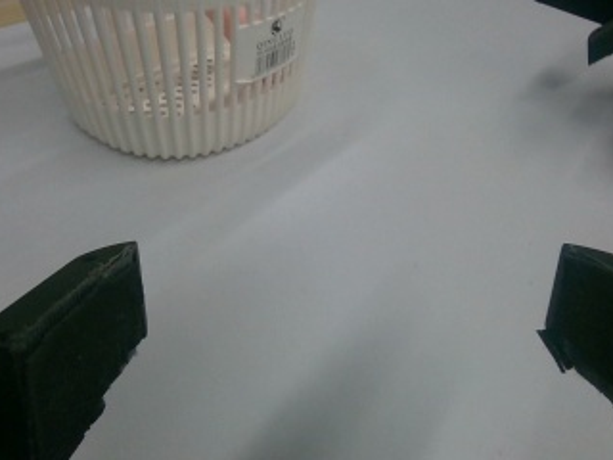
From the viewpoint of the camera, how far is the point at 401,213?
0.755 feet

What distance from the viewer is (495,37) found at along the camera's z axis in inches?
15.98

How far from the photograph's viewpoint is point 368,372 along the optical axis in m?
0.17

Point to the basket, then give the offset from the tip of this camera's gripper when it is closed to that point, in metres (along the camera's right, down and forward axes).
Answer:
[181, 77], offset (-0.069, -0.079, 0.080)

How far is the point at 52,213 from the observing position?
0.657 feet

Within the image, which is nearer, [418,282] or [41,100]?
[418,282]

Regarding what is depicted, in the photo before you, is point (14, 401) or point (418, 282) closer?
point (14, 401)

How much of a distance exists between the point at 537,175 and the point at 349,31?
209 millimetres

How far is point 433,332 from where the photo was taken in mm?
184

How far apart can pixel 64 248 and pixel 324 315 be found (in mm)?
122

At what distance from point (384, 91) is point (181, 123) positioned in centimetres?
16.6

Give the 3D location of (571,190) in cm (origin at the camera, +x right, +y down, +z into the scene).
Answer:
(17.0, -2.5, 26.4)

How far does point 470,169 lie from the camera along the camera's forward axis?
0.867 ft

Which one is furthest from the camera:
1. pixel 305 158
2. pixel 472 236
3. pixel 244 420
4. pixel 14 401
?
pixel 305 158

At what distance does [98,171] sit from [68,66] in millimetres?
53

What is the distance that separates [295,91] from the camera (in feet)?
0.89

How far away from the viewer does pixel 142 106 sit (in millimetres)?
200

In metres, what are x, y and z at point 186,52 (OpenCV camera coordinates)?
(-0.053, -0.078, 0.183)
